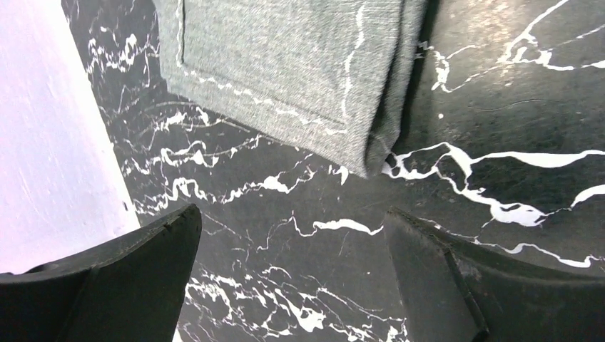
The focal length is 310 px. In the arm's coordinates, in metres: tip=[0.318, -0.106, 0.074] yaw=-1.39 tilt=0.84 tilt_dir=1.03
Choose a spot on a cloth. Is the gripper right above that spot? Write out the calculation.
Cloth: at (295, 65)
Where the gripper would land: (357, 174)
Gap right in the image ~ -0.051 m
Gap up in the image ~ 0.063 m
Image right, in the arm's axes = (cos(yaw), sin(yaw)) = (cos(-1.39), sin(-1.39)) = (0.180, -0.984)
Image up, in the arm's axes = (-sin(yaw), cos(yaw)) = (0.984, 0.180)
Move = gap right * image right + gap up * image up = -0.051 * (0.180, -0.984) + 0.063 * (0.984, 0.180) = (0.053, 0.062) m
New position = tip + move = (0.318, -0.106) + (0.053, 0.062) = (0.371, -0.044) m
Length of the move = sqrt(0.053**2 + 0.062**2) = 0.082 m
Lined up (within 0.02 m)? 0.082 >= 0.02, so no
